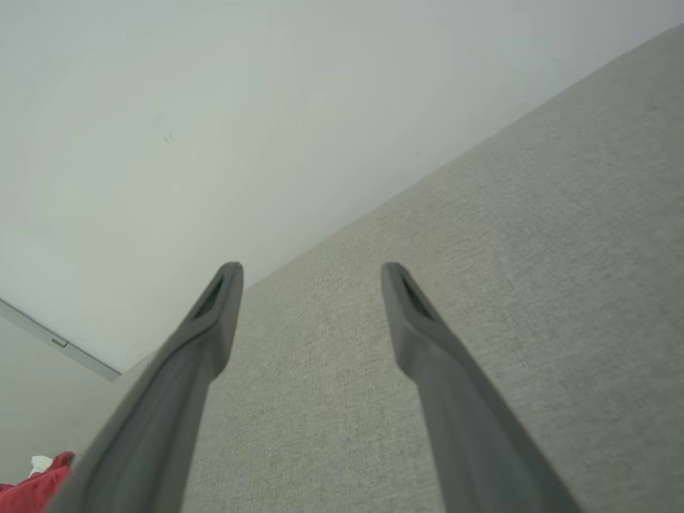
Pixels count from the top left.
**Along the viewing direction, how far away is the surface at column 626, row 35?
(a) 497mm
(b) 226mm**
a

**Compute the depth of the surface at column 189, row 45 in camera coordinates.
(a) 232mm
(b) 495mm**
b

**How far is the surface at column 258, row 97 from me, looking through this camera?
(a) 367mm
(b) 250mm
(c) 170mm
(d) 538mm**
d

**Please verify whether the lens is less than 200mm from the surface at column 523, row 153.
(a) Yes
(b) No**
b

